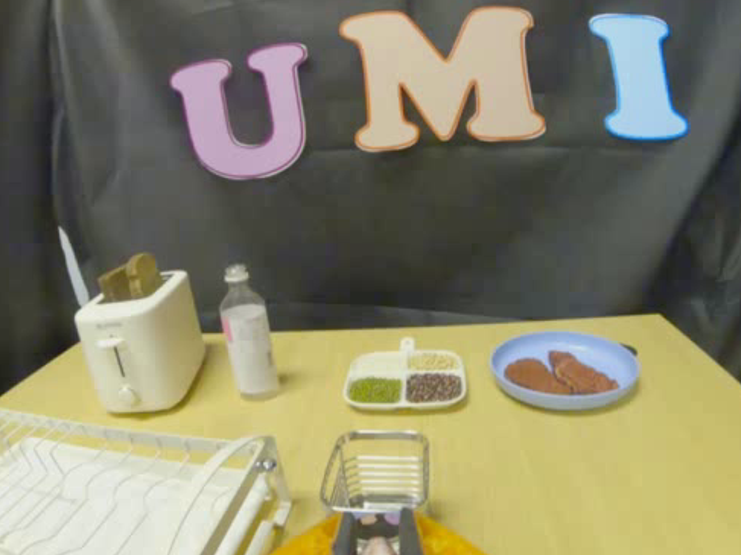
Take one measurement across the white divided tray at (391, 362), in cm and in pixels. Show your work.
Actual size ≈ 15.8 cm
Edge pixels: (348, 376), (465, 372)
Apparent size = √((465 − 348)² + (376 − 372)²) = 117 px
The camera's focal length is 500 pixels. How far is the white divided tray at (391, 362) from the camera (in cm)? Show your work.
Distance = focal length × actual size / apparent size = 500 × 15.8 / 117 = 67.5 cm
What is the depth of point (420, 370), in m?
0.672
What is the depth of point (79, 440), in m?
0.522
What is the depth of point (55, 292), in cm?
100.0
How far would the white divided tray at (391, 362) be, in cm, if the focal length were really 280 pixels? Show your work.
Distance = focal length × actual size / apparent size = 280 × 15.8 / 117 = 37.8 cm
